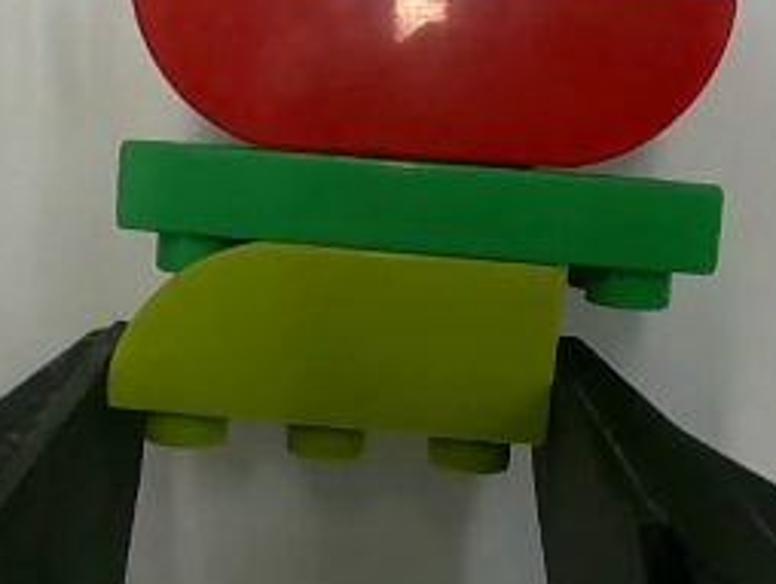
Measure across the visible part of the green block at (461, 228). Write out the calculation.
Real size ≈ 6.2 cm
Edge pixels: (116, 200), (716, 249)
Size in pixels = √((716 - 116)² + (249 - 200)²) = 602 px
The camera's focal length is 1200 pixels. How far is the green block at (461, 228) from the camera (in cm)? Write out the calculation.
Depth = focal length × real size / size in pixels = 1200 × 6.2 / 602 = 12.4 cm
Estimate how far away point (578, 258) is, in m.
0.12
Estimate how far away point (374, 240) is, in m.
0.12
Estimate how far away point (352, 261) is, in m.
0.12
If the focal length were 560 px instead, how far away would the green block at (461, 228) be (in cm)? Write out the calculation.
Depth = focal length × real size / size in pixels = 560 × 6.2 / 602 = 5.8 cm
